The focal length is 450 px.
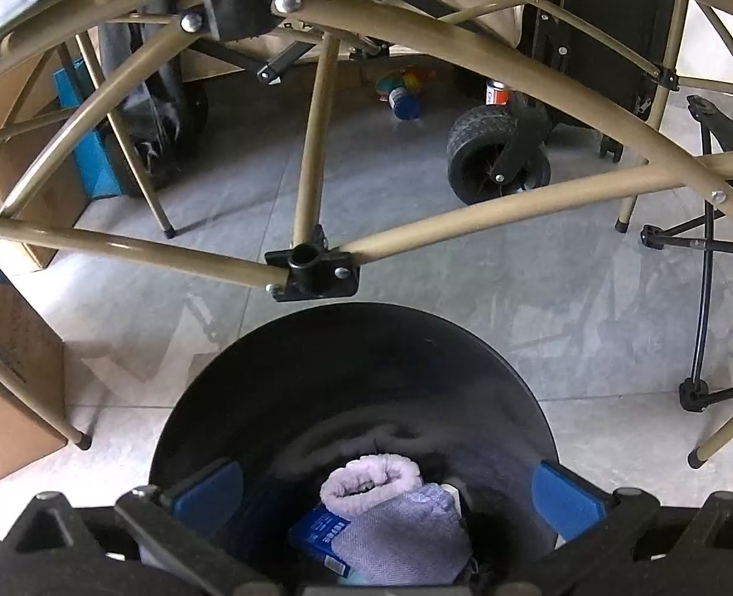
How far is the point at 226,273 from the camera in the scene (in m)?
0.24

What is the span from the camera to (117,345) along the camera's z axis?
644 mm

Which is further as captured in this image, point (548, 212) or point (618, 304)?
point (618, 304)

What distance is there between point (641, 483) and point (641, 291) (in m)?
0.31

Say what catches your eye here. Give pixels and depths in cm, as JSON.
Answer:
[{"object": "black wheel", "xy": [484, 155], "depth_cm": 68.8}]

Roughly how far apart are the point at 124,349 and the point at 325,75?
0.54m

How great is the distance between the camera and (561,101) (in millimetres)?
144

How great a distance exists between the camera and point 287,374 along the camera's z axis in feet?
0.99

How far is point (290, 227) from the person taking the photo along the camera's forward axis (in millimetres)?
767

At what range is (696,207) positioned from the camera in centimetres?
73.1

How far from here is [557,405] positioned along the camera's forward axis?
0.50 metres

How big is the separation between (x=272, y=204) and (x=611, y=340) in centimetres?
62.6

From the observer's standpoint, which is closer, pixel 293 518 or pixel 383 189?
pixel 293 518

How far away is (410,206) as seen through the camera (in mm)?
767

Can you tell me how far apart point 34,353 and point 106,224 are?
1.390 feet

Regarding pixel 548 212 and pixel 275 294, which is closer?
pixel 548 212

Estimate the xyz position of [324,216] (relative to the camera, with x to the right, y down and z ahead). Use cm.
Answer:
(-7.4, -14.4, 77.6)

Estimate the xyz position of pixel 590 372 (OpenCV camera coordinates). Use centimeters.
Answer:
(29.3, 9.1, 52.6)
